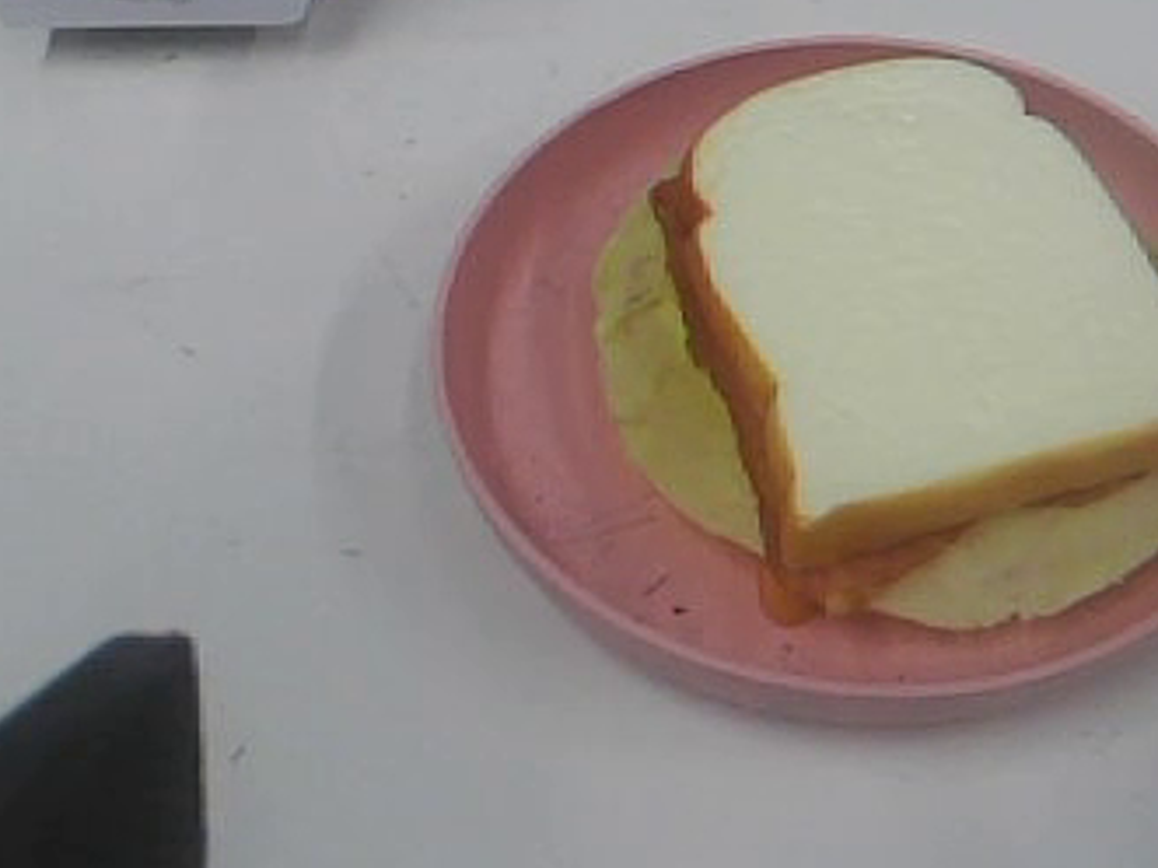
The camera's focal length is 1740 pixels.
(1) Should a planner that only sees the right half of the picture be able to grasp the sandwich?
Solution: Yes
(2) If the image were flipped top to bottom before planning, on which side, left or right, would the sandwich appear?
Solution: Right
